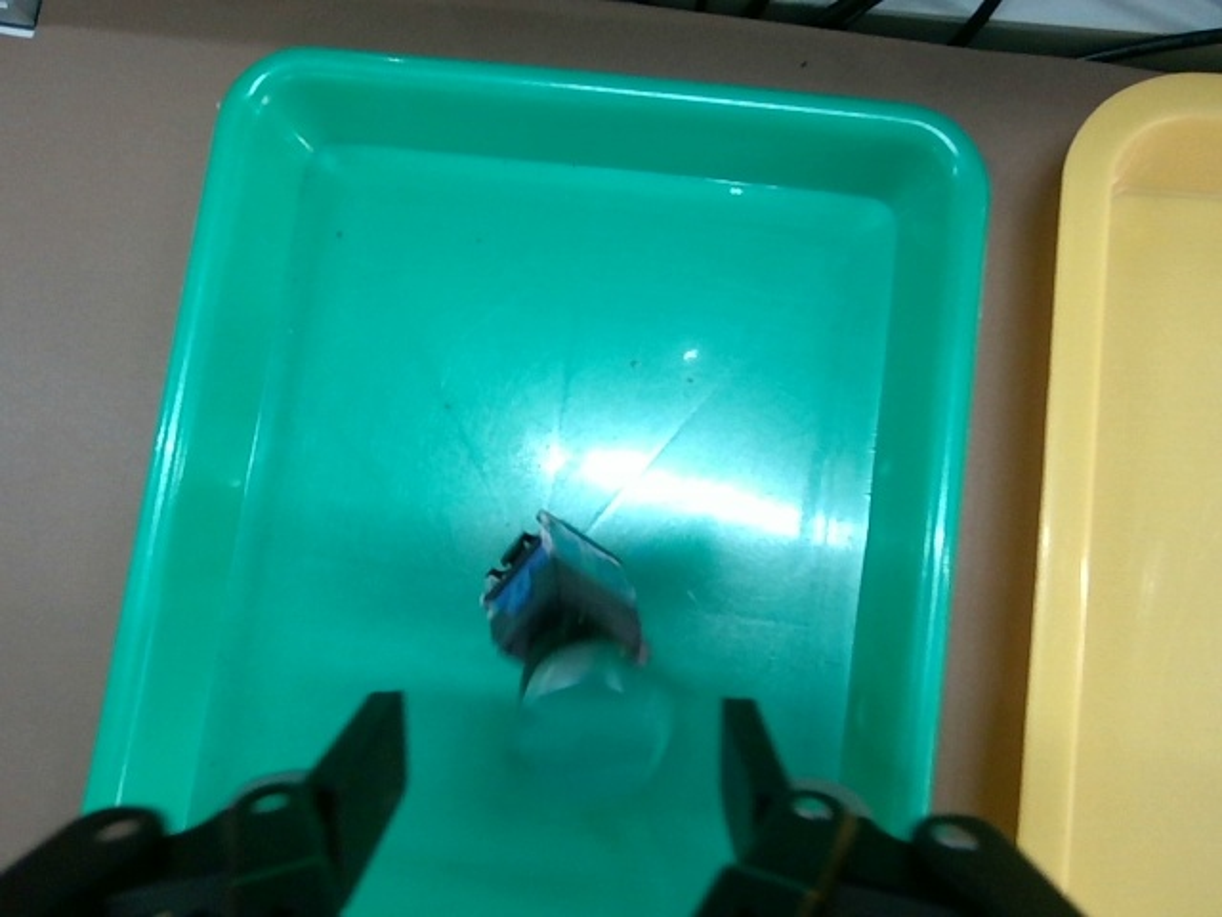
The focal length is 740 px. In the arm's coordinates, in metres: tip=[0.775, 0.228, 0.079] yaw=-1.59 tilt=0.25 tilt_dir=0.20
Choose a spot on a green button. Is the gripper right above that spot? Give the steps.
Green button: pixel (564, 612)
Spot straight below the gripper: (579, 706)
Error right in the image: about -0.004 m
Error up in the image: about 0.024 m
Image right, in the arm's axes = (cos(yaw), sin(yaw)) = (cos(-1.59), sin(-1.59)) = (-0.019, -1.000)
Image up, in the arm's axes = (-sin(yaw), cos(yaw)) = (1.000, -0.019)
Move = error right * image right + error up * image up = -0.004 * (-0.019, -1.000) + 0.024 * (1.000, -0.019) = (0.024, 0.004) m
Goal = tip + move = (0.775, 0.228) + (0.024, 0.004) = (0.799, 0.232) m
Length of the move = sqrt(0.024^2 + 0.004^2) = 0.024 m
Lined up (within 0.02 m)? 0.024 >= 0.02, so no
